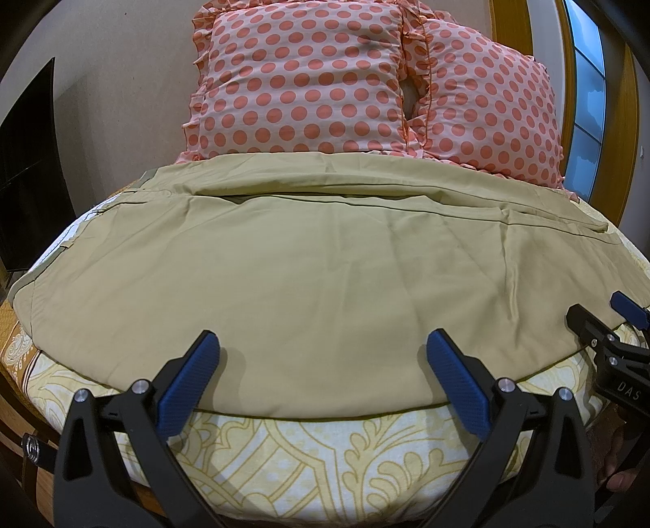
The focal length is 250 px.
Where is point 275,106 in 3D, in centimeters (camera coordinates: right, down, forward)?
(-8.7, -28.8, 38.1)

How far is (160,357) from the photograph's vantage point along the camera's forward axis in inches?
4.01

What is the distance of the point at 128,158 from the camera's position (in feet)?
1.737

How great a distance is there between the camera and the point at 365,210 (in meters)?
0.227

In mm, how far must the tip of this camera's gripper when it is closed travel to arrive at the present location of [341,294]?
24

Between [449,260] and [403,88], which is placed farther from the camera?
[403,88]

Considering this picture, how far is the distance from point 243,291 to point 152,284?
0.230 feet

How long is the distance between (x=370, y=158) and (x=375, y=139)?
8.3 cm

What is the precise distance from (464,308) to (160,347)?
0.560ft

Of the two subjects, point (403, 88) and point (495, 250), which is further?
point (403, 88)

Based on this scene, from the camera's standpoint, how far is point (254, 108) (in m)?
0.381

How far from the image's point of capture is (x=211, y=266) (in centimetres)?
16.1

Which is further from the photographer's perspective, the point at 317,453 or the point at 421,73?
the point at 421,73

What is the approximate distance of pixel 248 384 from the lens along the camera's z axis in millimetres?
104

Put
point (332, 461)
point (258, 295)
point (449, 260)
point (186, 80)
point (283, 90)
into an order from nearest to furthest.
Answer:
point (332, 461)
point (258, 295)
point (449, 260)
point (283, 90)
point (186, 80)

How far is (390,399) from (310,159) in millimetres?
349

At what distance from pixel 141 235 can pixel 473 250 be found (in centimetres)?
29.8

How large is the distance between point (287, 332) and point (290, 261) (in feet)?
0.192

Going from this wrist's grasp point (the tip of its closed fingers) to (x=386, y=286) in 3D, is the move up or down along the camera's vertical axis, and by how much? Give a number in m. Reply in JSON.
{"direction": "up", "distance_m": 0.022}

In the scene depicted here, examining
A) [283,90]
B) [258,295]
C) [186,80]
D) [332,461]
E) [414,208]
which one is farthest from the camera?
[186,80]

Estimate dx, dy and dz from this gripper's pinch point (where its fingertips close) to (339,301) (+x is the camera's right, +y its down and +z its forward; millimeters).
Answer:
(9, -16, 6)

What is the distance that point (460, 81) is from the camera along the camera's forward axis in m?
0.350

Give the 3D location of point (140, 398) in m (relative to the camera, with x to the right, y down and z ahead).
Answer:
(-0.058, 0.042, 0.055)

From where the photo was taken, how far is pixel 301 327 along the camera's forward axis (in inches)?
4.82

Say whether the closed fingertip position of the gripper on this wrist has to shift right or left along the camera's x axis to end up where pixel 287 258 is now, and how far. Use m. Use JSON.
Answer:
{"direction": "left", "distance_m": 0.024}

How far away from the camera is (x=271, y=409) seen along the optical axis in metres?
0.101

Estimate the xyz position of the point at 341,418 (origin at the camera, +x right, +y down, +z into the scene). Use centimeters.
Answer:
(0.9, 7.9, 11.2)
